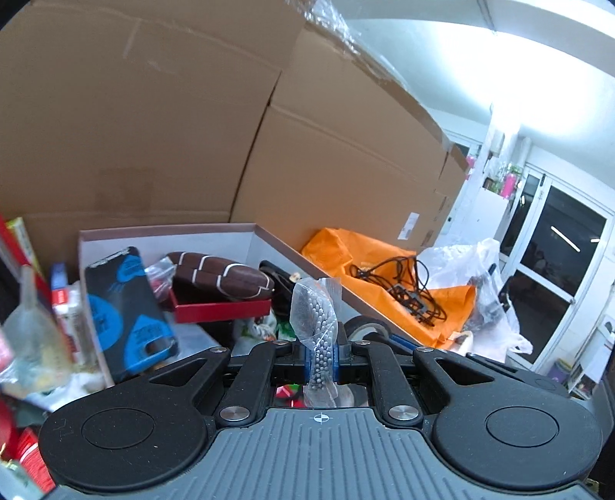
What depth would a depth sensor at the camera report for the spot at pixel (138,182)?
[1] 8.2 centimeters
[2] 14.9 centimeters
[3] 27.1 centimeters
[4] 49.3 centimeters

3

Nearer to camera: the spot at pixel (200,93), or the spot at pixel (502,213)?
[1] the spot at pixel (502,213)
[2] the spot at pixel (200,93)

2

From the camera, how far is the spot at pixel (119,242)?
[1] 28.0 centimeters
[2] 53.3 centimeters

1

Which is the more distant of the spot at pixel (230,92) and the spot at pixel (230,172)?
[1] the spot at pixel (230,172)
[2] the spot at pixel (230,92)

1

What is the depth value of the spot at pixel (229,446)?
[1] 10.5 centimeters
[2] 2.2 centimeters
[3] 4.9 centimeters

3

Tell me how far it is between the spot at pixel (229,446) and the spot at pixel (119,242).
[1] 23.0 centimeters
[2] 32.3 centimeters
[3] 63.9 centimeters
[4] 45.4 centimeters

2

